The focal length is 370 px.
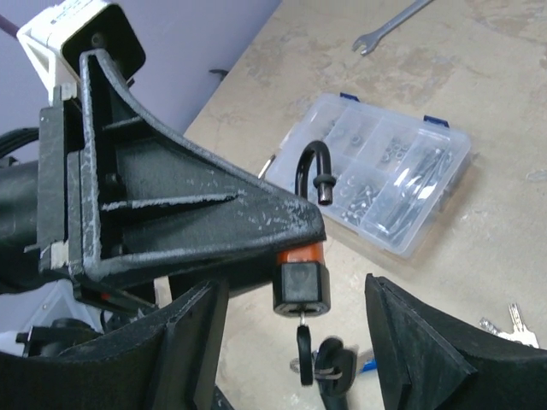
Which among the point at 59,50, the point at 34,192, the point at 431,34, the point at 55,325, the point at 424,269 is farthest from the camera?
the point at 431,34

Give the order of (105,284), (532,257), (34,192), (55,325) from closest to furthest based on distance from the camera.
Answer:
(105,284)
(34,192)
(532,257)
(55,325)

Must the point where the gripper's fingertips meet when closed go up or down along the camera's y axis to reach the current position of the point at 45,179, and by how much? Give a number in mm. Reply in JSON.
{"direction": "up", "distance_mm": 38}

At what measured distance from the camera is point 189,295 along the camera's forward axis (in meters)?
0.117

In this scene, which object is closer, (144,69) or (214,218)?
(214,218)

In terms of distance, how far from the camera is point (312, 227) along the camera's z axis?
13.9cm

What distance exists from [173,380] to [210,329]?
0.034 meters

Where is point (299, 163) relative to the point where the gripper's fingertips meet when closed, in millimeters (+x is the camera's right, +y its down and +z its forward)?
(3, -47, 23)

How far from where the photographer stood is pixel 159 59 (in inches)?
25.31

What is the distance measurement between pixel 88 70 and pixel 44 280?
0.093 meters

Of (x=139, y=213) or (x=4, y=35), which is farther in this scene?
(x=4, y=35)

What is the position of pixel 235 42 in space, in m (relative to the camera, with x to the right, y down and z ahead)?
(-0.070, -0.307, 0.711)

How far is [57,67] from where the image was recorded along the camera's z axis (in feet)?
0.586

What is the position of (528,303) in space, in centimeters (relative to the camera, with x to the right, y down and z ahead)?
(21.5, 8.3, 29.3)

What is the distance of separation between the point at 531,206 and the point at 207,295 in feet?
1.082

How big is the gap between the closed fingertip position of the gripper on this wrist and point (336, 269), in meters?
0.269

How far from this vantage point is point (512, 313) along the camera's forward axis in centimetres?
29.5

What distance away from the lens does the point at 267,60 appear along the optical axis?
640mm

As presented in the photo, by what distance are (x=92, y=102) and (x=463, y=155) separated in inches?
12.41

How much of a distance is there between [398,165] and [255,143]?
25.6 centimetres

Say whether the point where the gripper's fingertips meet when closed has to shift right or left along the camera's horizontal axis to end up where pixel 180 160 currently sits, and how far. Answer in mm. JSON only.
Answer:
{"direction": "left", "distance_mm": 47}

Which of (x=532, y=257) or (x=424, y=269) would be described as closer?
(x=532, y=257)

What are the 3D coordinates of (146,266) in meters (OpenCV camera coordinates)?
(-0.042, 0.021, 0.126)

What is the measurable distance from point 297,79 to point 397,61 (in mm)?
160

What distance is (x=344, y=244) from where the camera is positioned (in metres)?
0.412

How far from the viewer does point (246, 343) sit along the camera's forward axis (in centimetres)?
43.1

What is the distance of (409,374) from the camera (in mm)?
87
